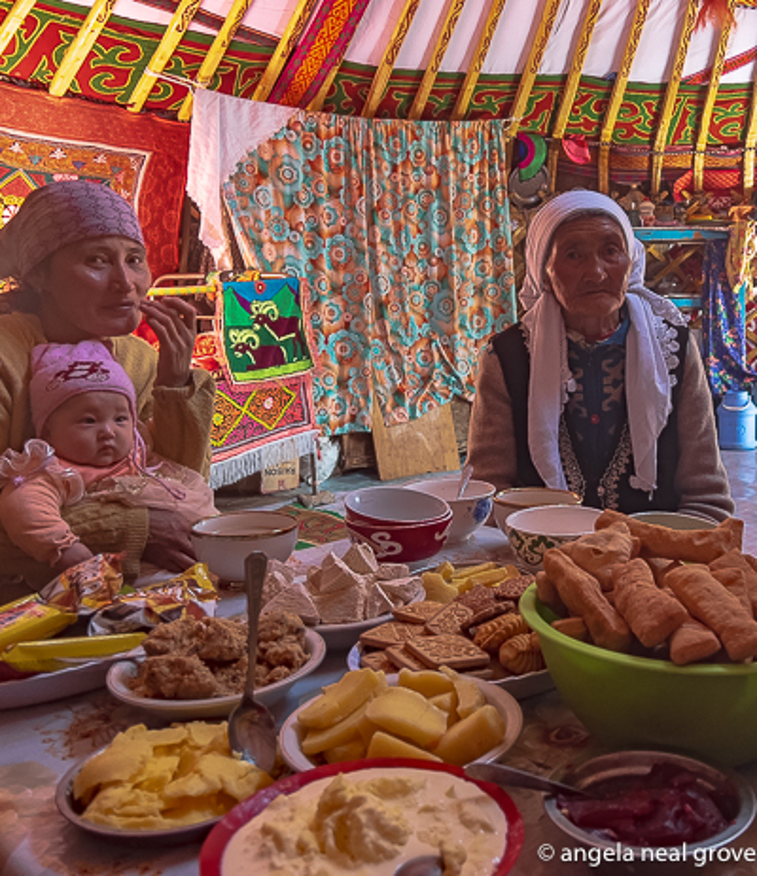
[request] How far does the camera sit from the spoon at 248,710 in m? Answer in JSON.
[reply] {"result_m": 0.871}
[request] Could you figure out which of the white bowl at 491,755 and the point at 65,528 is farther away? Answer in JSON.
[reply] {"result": "point at 65,528"}
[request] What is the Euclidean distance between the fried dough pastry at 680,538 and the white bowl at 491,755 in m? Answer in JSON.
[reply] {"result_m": 0.266}
